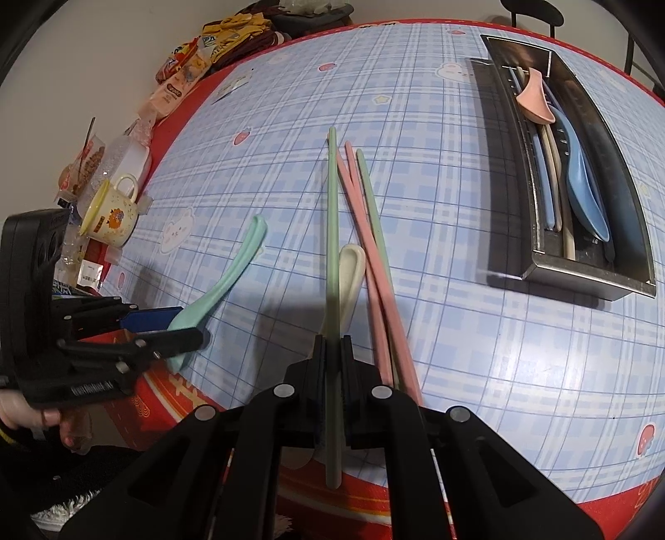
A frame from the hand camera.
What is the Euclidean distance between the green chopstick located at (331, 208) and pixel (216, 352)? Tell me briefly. Straight line: 140 mm.
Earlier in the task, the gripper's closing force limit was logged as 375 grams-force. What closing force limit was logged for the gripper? 375 grams-force
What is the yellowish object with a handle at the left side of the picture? It is a mug with a cartoon design on it.
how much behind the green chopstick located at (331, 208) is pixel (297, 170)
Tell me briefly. About 40 mm.
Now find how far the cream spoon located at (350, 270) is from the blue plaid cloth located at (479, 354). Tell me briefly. Close to 89 mm.
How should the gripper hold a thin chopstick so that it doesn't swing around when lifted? Grip it firmly but gently near its middle so it stays balanced.
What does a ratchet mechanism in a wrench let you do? Turn a fastener without repositioning the wrench
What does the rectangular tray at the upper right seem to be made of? Shiny metal
